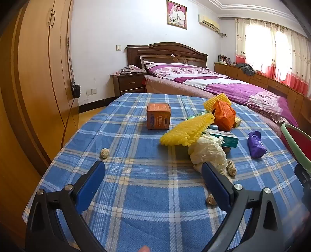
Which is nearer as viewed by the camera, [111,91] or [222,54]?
[111,91]

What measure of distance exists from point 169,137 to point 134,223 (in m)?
0.131

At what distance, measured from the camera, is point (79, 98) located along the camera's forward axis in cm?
159.6

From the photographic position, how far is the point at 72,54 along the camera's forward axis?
1.210 metres

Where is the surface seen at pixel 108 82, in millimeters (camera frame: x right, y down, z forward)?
(-740, -747, 1733)

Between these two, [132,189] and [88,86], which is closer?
[132,189]

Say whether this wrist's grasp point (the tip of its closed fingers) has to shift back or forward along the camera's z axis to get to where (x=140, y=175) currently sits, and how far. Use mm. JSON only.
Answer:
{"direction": "forward", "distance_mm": 28}

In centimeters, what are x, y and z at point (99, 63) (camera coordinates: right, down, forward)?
(-84.4, -100.8, 151.6)

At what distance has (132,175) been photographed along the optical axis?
15.8 cm

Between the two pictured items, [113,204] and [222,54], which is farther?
[222,54]

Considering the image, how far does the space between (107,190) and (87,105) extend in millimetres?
1937

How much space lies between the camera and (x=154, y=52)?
183.8cm

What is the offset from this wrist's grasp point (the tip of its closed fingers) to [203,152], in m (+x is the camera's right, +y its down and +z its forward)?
(0.065, -0.003, 0.015)

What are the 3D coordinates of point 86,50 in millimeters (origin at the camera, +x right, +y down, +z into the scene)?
(-1013, -1178, 1306)

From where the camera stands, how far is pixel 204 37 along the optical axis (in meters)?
2.232

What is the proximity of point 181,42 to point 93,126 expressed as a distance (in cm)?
264.9

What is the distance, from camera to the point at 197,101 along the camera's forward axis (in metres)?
0.426

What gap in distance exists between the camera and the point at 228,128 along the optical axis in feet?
0.772

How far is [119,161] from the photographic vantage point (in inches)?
7.07

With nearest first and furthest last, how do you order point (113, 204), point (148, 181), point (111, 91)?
point (113, 204), point (148, 181), point (111, 91)

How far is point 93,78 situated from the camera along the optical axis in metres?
1.585

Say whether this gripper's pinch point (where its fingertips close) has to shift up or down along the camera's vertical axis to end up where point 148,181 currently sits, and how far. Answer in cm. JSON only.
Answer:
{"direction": "down", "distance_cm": 3.7}

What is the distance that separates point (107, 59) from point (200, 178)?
1983mm

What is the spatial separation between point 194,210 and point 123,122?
0.240 m

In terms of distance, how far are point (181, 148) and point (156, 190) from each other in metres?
0.095

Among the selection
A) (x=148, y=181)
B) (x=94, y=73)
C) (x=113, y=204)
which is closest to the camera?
(x=113, y=204)

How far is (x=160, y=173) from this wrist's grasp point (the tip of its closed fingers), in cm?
4.4
